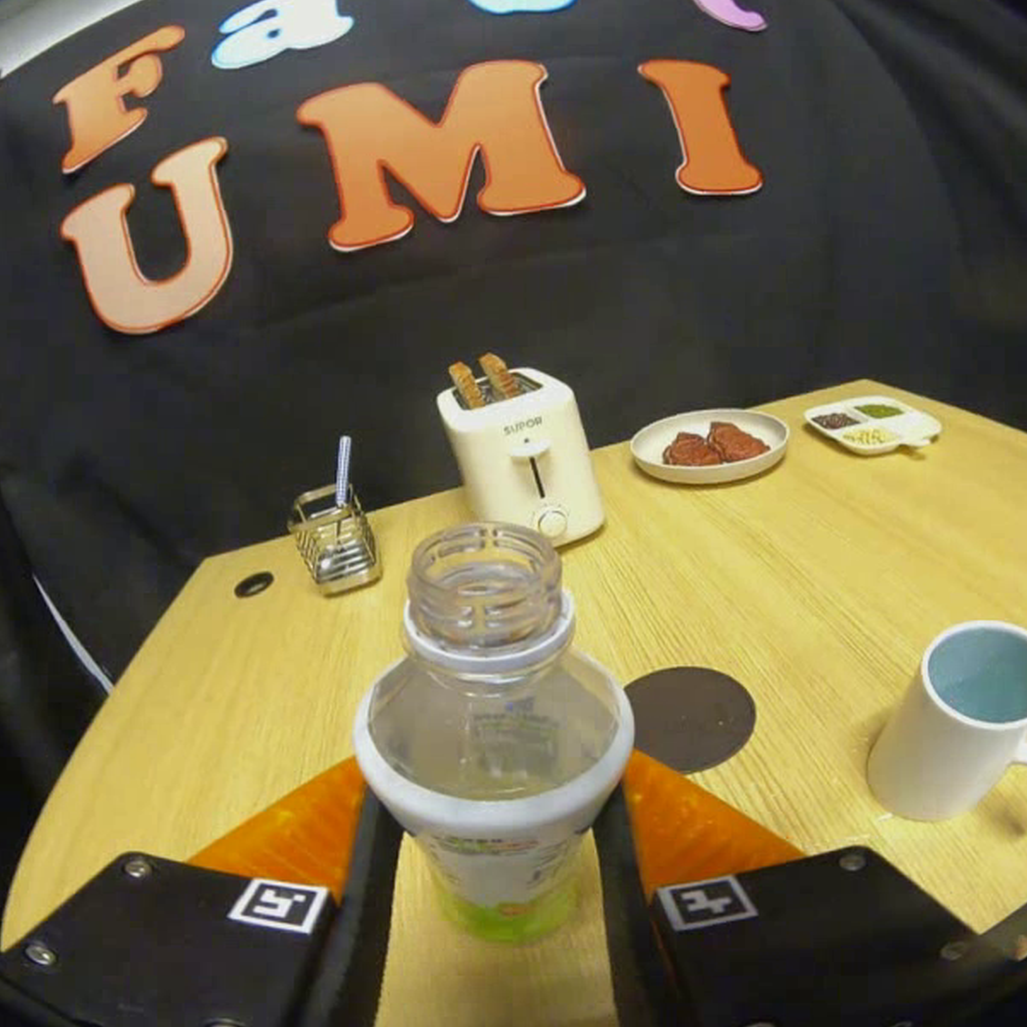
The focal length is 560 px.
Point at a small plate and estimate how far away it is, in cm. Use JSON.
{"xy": [686, 422], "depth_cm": 71.4}
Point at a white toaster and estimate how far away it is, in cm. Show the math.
Position in the image: (520, 443)
Edge pixels: (464, 479), (586, 441)
Span in the image = √((586 − 464)² + (479 − 441)²) = 128 px
Real span ≈ 12.0 cm
Depth = focal length × real span / span in the image = 560 × 12.0 / 128 = 52.5 cm
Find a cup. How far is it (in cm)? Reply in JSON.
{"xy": [921, 759], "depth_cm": 19.5}
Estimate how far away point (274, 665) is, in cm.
48.5
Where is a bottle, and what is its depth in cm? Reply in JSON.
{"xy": [496, 725], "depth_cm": 10.1}
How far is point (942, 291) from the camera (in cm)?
78.2
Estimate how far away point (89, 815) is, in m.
0.32
